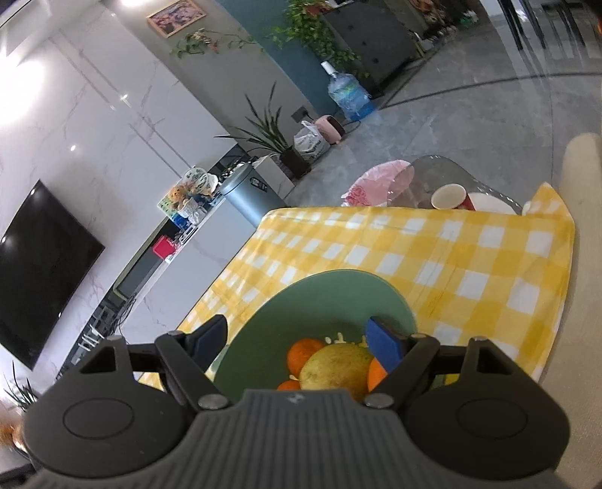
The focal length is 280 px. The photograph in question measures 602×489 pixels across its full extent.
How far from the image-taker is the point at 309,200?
1.700 m

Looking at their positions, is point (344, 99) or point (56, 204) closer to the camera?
point (56, 204)

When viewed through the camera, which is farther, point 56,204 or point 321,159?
point 321,159

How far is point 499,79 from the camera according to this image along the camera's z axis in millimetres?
1198

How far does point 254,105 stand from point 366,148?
0.971 metres

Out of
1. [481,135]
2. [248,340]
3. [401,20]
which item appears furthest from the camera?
[401,20]

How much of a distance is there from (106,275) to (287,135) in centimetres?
176.0

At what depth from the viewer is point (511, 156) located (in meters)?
0.819

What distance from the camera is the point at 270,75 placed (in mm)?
2033

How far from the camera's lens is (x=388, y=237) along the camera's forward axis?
0.355 meters

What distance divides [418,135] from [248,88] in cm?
137.7

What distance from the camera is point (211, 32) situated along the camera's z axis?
170.3cm

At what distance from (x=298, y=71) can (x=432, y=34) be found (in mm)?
2446

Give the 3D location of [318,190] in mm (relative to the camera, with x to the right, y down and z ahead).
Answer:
(139, -384, 1720)

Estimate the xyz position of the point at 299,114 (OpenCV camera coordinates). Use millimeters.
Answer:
(28, -1176, 2218)

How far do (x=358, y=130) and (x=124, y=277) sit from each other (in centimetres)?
205.6

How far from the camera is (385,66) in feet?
7.446

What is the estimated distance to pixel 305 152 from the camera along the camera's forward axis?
80.15 inches

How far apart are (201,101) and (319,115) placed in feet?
3.400

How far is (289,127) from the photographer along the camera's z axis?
7.186ft

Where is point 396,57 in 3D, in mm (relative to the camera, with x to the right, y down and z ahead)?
(1056, -2070, 2333)

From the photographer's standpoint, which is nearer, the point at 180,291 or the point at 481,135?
the point at 481,135

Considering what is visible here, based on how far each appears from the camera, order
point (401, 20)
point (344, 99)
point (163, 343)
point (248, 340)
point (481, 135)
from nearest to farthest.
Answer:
point (163, 343) < point (248, 340) < point (481, 135) < point (344, 99) < point (401, 20)
